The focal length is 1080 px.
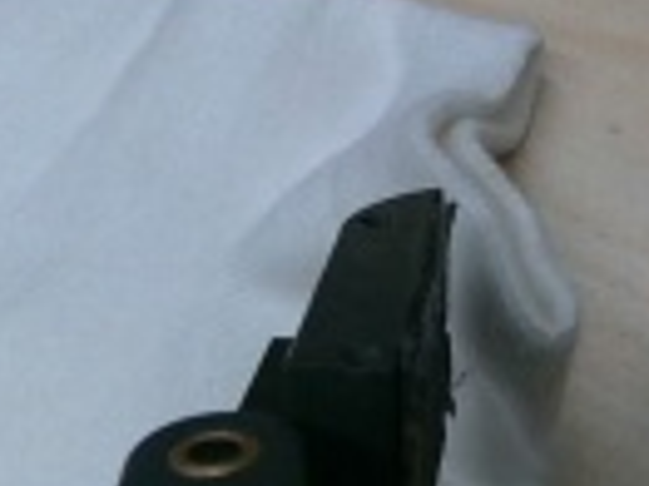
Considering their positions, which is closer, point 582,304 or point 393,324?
point 393,324

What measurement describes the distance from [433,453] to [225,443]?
0.055ft

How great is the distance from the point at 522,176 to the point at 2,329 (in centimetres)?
6.2

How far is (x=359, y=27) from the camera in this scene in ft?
0.47

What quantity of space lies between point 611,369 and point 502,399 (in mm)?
15

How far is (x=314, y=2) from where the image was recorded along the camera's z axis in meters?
0.15

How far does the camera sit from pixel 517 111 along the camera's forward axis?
13.2 cm

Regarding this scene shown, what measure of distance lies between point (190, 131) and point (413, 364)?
7.3 cm

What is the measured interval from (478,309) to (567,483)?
0.073 feet

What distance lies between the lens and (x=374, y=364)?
71mm

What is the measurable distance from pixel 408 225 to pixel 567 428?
0.130 ft

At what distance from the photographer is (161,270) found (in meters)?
0.13

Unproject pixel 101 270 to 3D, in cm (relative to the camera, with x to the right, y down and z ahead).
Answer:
(-2.5, 0.3, 13.0)

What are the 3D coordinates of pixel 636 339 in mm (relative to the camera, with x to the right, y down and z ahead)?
(36, 11, 120)

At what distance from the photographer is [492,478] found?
114 millimetres

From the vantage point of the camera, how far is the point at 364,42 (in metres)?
0.14

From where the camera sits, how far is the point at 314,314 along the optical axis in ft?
0.26

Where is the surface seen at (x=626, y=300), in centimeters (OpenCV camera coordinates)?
(3.5, 0.7, 12.3)

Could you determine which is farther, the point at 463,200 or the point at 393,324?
the point at 463,200

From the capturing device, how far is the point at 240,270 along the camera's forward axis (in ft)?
0.40
